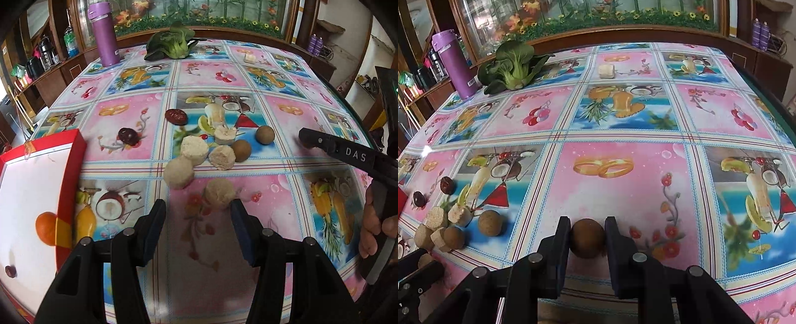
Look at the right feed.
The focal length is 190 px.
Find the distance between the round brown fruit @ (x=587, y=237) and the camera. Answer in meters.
0.103
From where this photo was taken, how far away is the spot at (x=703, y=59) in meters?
0.325
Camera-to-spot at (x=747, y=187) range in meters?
0.131
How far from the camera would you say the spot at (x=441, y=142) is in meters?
0.267
